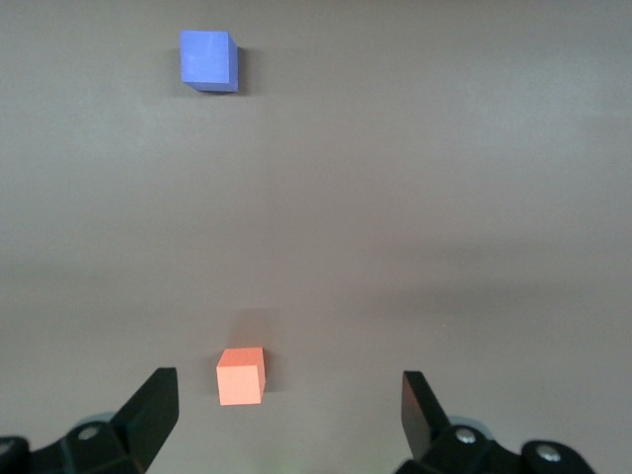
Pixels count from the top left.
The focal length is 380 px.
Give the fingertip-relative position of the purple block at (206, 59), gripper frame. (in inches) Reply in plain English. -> 4.9 inches left, 9.7 inches up and 13.5 inches forward in the gripper frame.
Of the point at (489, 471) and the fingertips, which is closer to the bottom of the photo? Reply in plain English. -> The point at (489, 471) is closer to the bottom edge than the fingertips.
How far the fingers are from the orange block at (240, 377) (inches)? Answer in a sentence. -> It's 17.1 inches.
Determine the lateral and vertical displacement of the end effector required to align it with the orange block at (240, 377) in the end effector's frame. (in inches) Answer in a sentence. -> The alignment correction needed for the orange block at (240, 377) in the gripper's own frame is 4.0 inches left and 7.5 inches down.
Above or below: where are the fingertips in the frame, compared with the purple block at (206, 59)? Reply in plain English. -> In the frame, the fingertips are below the purple block at (206, 59).
